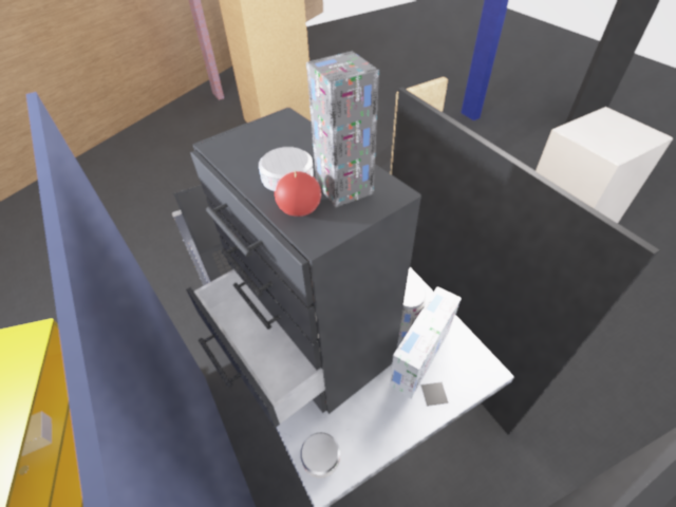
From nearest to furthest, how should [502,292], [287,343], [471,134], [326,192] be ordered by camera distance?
1. [326,192]
2. [287,343]
3. [471,134]
4. [502,292]

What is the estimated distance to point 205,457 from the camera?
3.112 feet

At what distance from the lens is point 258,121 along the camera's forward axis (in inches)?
31.87

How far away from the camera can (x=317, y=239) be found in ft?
1.915

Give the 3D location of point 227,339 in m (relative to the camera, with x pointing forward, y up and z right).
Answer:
(0.876, -0.185, -0.237)

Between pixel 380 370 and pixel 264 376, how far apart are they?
0.948 feet

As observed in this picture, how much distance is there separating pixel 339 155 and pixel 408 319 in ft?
1.882

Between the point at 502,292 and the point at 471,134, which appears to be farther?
the point at 502,292

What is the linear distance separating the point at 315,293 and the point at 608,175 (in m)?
1.923

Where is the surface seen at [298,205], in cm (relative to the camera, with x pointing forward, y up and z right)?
(57.9, 6.8, -5.6)

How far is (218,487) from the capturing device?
0.938 meters

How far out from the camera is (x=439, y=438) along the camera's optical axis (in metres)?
1.716

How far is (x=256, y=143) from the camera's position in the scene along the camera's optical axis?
29.84 inches

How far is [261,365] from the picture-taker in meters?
0.917

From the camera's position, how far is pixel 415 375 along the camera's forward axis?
2.909ft

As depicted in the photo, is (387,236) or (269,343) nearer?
(387,236)

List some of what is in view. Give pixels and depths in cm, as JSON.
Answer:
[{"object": "can", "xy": [283, 165], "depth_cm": 64.8}, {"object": "tile", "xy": [434, 394], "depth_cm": 97.8}, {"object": "box", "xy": [343, 125], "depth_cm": 53.3}]

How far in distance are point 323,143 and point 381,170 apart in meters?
0.150
